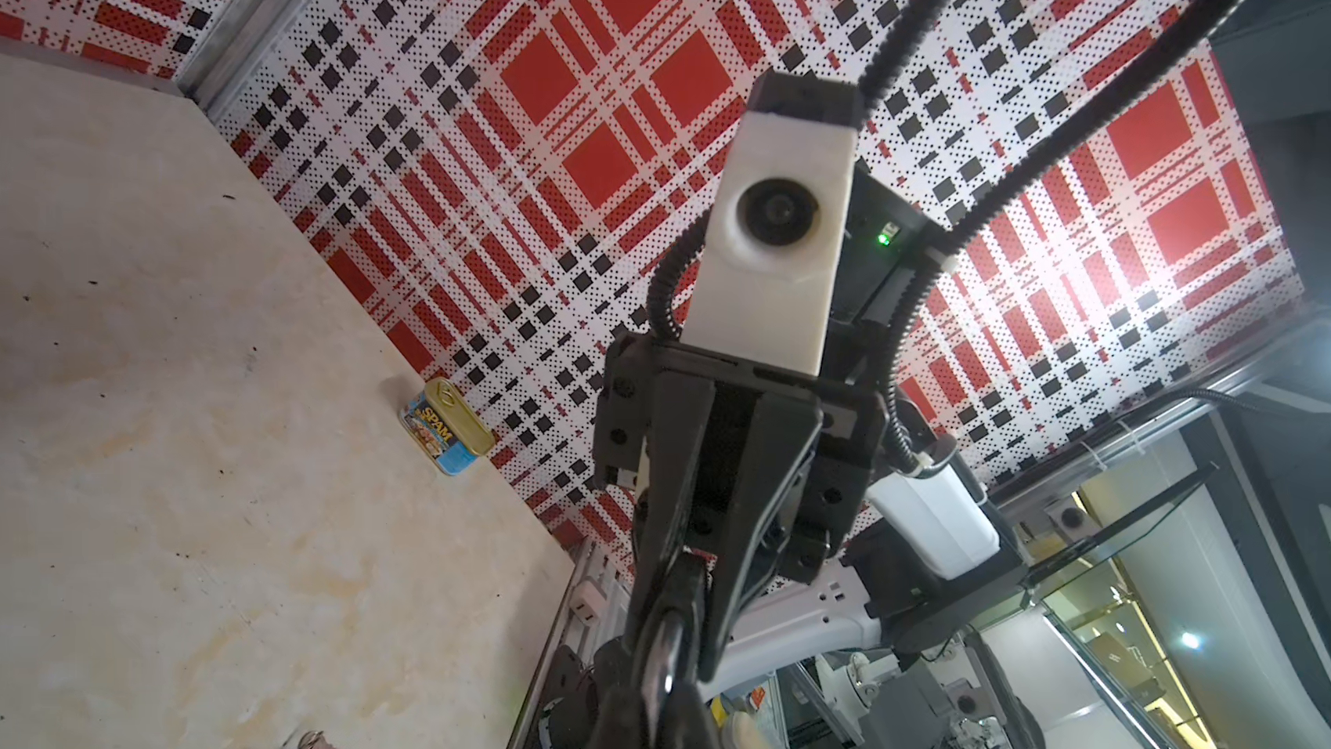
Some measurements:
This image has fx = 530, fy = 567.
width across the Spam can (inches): 3.7
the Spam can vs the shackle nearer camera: shackle
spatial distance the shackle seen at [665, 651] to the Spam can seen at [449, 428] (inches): 21.9
